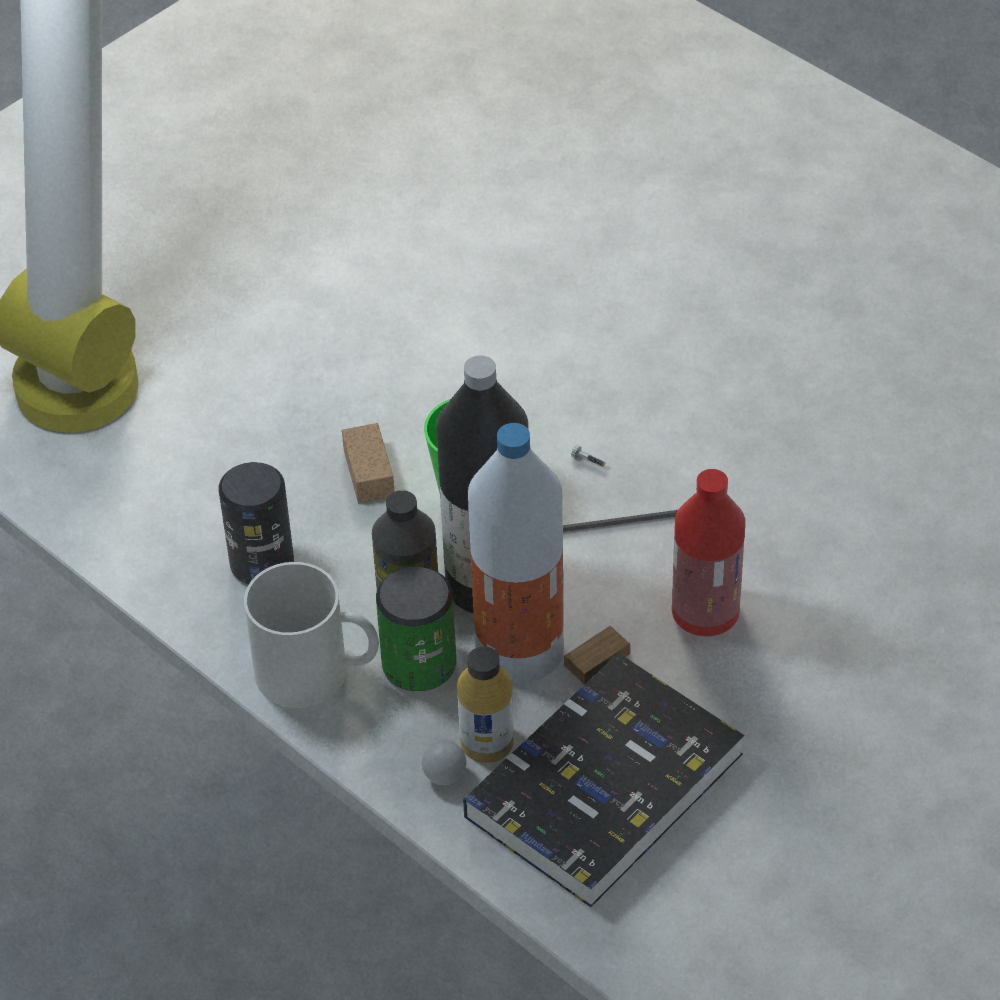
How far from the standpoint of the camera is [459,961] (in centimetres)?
353.3

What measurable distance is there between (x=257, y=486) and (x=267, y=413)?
0.815ft

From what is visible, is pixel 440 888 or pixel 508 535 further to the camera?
pixel 440 888

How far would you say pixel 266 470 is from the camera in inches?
106.17

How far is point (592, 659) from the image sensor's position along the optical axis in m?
2.661

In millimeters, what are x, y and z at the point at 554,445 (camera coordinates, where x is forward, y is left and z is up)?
(2877, -58, 58)

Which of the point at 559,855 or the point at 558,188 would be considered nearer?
the point at 559,855

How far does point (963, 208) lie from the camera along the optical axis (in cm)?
310.9

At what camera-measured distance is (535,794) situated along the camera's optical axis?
2.539 m

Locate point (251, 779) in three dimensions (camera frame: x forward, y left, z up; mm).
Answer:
(3735, 342, -385)

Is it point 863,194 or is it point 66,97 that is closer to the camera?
point 66,97

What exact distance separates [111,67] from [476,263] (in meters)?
0.574

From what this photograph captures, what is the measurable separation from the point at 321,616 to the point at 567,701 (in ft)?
0.859

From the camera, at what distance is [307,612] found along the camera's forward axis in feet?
8.789

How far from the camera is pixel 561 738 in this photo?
258.2cm

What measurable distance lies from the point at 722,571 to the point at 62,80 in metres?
0.801

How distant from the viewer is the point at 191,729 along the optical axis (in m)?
3.795
